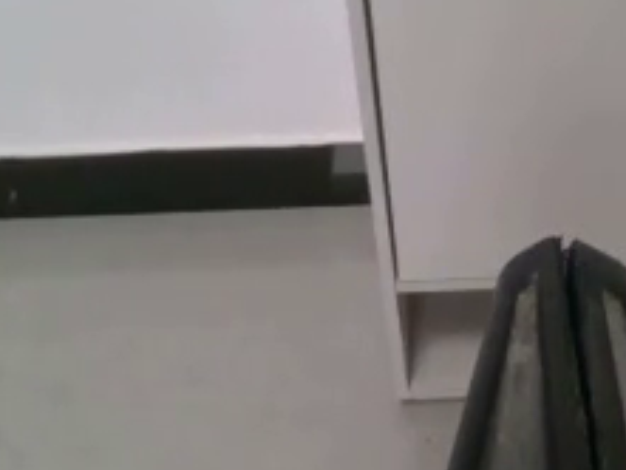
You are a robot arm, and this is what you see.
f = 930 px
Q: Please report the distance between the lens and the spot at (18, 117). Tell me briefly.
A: About 92.0 centimeters.
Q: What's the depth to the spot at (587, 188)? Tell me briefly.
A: Depth: 59.2 centimeters.
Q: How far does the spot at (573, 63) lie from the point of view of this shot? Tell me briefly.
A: Somewhere near 53.3 centimeters.
